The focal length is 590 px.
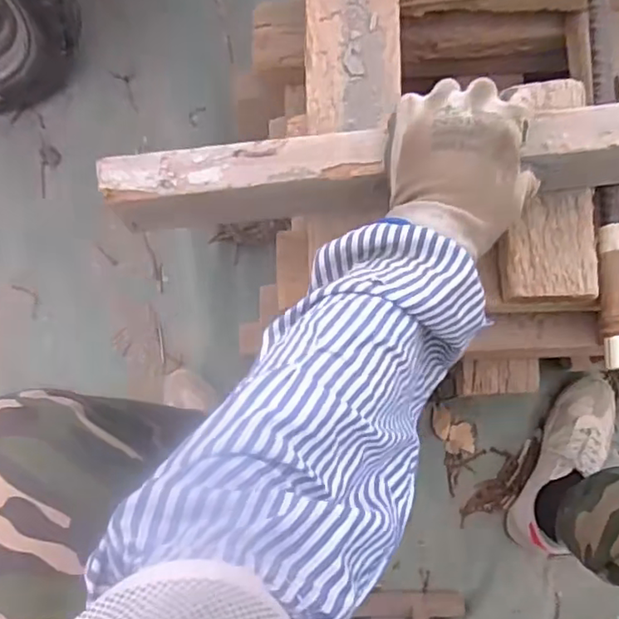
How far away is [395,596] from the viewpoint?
0.80 meters

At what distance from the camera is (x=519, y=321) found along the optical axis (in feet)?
2.15

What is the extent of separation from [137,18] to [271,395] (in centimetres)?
90.2

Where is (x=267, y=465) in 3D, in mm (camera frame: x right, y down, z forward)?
(-20, 78, 278)

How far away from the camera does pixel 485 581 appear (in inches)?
31.86

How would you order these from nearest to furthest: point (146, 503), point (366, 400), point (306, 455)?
point (146, 503) < point (306, 455) < point (366, 400)

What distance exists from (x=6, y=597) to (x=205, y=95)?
31.91 inches

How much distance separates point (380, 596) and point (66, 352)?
1.973 ft

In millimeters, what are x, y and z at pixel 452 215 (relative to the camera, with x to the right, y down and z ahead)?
(99, -60, 426)

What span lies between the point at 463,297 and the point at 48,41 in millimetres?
757

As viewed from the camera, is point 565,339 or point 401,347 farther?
point 565,339

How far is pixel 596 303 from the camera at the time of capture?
0.57 m

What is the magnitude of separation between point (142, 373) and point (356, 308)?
24.95 inches

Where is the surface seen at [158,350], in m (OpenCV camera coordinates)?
(-0.235, 0.073, 0.929)

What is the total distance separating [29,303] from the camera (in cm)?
93.8

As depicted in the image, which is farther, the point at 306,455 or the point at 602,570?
the point at 602,570

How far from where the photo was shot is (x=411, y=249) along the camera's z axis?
1.343ft

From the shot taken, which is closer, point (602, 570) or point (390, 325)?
point (390, 325)

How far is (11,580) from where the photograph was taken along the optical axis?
1.304 feet

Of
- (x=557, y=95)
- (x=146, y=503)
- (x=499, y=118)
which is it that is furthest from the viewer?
(x=557, y=95)

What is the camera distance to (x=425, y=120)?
45.1cm

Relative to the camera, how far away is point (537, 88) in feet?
1.92

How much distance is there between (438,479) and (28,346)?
661mm
